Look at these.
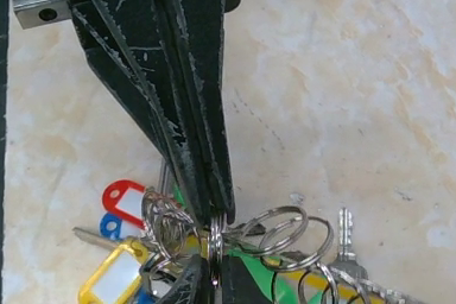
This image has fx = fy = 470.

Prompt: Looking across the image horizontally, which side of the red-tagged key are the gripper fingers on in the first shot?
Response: right

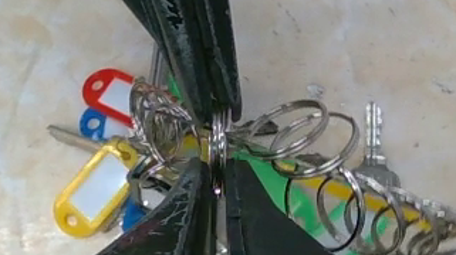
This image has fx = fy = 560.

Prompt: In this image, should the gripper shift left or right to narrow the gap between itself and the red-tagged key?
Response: left

